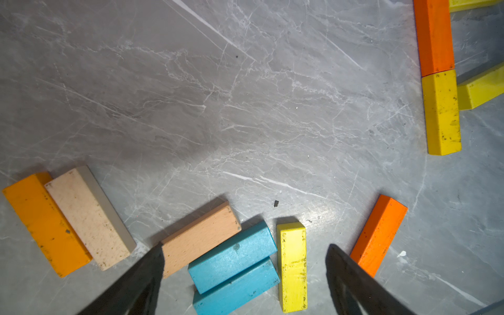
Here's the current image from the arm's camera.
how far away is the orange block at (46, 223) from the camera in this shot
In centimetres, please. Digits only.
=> 15.4
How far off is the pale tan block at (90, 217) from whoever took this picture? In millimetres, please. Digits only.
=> 158
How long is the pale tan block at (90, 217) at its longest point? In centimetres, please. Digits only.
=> 8.8
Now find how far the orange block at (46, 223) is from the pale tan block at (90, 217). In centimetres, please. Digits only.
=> 3.5
